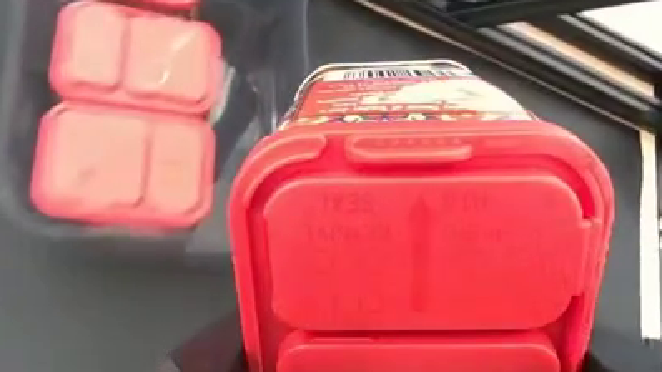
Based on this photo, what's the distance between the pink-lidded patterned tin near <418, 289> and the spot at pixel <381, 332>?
It's about 0.8 cm.
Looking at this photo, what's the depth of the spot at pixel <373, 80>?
I'd estimate 10.8 cm.
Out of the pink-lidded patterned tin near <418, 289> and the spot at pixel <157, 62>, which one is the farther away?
The more distant is the spot at pixel <157, 62>.
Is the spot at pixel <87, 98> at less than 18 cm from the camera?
No.
